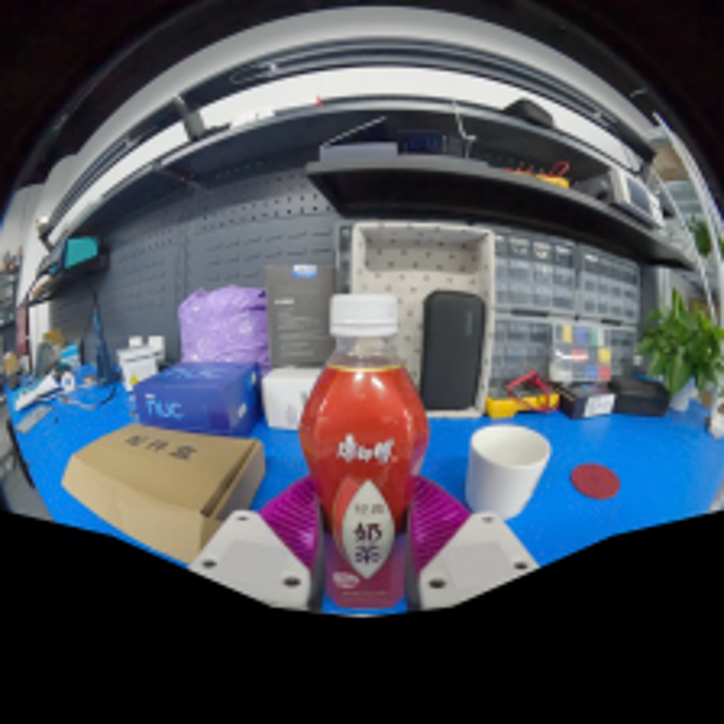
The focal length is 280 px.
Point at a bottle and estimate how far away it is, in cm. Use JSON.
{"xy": [363, 425], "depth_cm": 9.5}
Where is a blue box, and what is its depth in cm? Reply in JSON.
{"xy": [208, 399], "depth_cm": 36.2}
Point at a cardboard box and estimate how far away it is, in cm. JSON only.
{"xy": [169, 492], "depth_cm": 19.7}
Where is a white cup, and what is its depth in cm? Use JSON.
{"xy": [505, 467], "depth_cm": 21.2}
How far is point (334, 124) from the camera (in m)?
0.506
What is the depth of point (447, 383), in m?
0.496
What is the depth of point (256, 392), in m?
0.506
